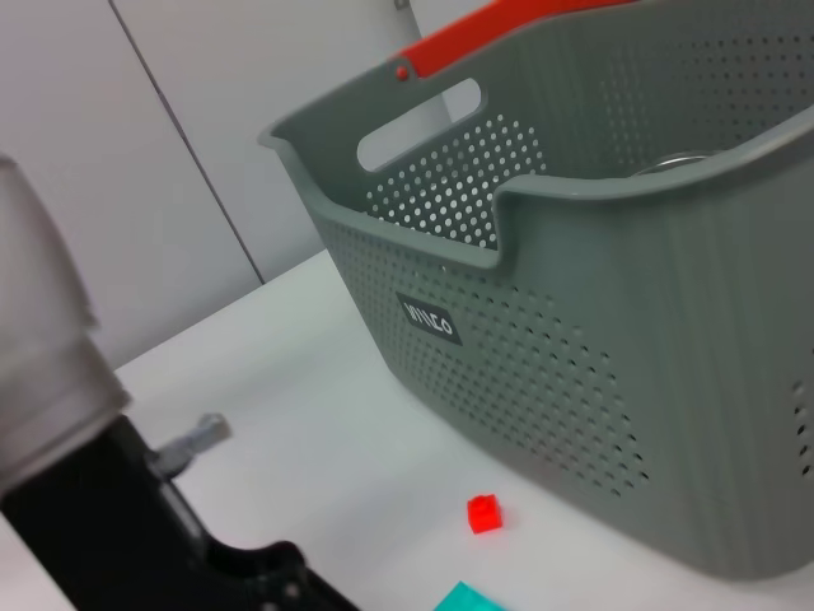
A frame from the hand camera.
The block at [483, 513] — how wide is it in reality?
Something like 1.8 cm.
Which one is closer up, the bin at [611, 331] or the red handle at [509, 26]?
the bin
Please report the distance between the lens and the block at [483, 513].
Roughly 39.7 cm from the viewpoint.
